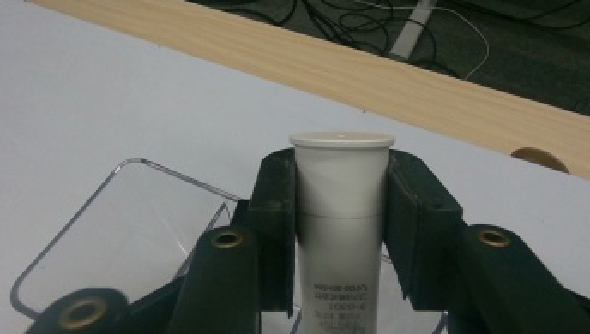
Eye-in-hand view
- farther-by the point at (131, 38) vs the point at (259, 228) (inches): 11.2
- the point at (472, 196) z-depth (inches): 9.9
- further back: the point at (414, 60) or the point at (158, 155): point at (414, 60)
- the point at (415, 112) observed depth (inches): 12.8
